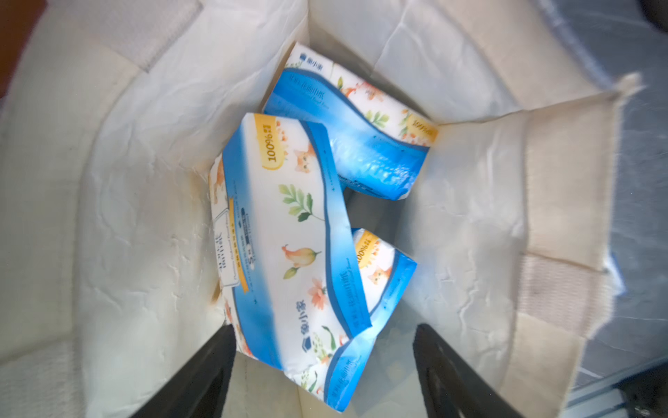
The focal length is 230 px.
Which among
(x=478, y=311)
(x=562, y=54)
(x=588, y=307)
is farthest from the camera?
(x=478, y=311)

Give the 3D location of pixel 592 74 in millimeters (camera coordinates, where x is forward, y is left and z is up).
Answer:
(76, -87, 40)

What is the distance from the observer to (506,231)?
0.135m

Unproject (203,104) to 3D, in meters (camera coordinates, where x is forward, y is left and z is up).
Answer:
(0.149, 0.079, 0.060)

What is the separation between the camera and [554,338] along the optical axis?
0.129 metres

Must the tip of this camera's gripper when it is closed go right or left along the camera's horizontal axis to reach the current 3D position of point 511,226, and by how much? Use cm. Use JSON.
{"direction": "right", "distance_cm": 10.3}

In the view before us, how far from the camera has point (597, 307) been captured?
0.367 ft

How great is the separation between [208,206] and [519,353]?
0.236 metres

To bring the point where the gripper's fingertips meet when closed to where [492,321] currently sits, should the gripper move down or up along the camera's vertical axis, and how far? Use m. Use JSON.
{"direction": "down", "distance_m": 0.023}

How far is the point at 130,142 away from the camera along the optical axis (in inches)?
5.00

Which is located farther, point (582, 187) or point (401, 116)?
point (401, 116)

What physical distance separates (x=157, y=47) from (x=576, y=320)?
0.240 metres

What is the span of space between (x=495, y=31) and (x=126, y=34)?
14.9cm

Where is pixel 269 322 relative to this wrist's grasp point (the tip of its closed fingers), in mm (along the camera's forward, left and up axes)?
(24, 30, -5)

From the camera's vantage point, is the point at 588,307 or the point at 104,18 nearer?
the point at 104,18

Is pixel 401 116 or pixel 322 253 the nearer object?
pixel 322 253

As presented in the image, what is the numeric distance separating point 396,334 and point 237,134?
0.240 m

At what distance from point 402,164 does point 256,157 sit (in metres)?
0.118

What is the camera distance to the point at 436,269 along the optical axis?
0.195 m

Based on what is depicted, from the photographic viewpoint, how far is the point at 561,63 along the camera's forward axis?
0.081 metres

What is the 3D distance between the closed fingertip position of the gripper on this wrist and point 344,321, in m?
0.035

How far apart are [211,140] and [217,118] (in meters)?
0.017

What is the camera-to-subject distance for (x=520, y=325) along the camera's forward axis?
0.142m

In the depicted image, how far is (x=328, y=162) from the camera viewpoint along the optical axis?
0.476 feet

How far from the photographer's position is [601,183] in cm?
9.3

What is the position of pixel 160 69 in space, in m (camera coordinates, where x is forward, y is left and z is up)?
(0.116, 0.083, 0.063)

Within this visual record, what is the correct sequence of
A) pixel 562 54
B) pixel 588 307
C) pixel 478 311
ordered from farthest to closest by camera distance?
1. pixel 478 311
2. pixel 588 307
3. pixel 562 54
